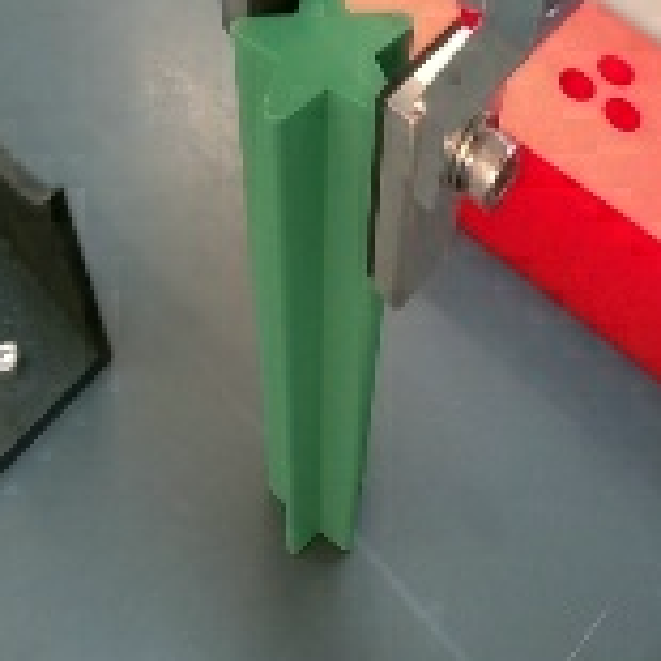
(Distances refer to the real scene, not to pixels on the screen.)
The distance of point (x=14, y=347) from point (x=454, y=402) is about 17.0 cm.
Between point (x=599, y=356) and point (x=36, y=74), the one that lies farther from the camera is point (x=36, y=74).
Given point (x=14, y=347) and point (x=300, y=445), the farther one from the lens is point (x=14, y=347).
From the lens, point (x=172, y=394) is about 25.9 cm away.
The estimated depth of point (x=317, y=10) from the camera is 13.8 cm.
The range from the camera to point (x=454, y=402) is 26.5 cm.
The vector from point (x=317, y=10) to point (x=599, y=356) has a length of 18.9 cm.
